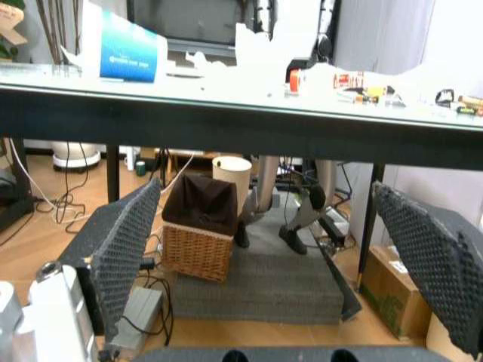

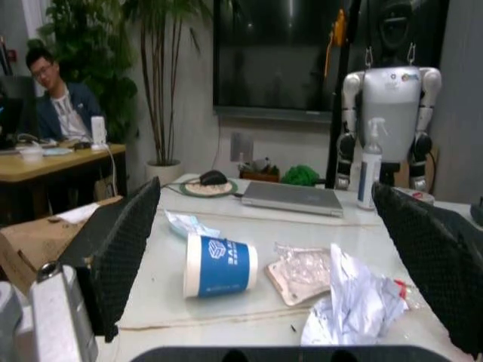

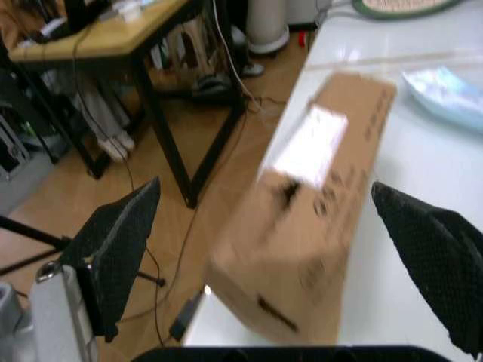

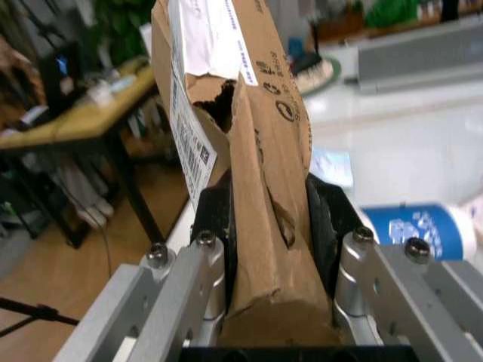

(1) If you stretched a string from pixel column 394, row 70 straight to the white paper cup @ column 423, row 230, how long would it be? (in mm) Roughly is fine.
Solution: 428 mm
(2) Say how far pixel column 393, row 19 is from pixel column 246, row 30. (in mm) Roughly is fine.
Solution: 1881 mm
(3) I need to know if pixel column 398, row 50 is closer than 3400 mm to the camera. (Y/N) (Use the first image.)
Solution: Y
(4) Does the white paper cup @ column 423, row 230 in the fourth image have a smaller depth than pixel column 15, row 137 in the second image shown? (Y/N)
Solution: Y
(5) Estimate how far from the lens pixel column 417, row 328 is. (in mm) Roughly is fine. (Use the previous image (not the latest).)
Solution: 188 mm
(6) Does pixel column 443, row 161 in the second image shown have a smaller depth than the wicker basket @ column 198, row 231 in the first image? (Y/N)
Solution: N
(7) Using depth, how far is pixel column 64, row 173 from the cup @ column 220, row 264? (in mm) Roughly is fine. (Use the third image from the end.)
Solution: 1305 mm
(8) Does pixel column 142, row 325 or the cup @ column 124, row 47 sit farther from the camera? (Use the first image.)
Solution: pixel column 142, row 325
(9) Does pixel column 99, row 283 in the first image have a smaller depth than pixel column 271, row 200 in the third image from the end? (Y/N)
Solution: Y
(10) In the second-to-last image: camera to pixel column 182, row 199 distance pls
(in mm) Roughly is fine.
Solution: 1483 mm
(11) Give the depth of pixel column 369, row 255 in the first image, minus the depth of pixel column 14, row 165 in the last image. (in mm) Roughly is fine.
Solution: -306 mm
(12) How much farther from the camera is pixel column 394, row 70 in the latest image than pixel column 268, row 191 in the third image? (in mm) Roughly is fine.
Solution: 385 mm
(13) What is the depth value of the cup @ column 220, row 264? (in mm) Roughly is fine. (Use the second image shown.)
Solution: 395 mm
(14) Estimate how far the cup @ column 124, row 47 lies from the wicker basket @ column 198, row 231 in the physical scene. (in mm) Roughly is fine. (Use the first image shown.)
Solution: 733 mm
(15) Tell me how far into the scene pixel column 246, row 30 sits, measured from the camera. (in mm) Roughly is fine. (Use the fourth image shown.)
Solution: 151 mm
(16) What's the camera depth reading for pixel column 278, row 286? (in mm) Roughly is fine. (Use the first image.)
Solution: 1118 mm
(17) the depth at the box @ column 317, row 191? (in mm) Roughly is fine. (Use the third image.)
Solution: 172 mm
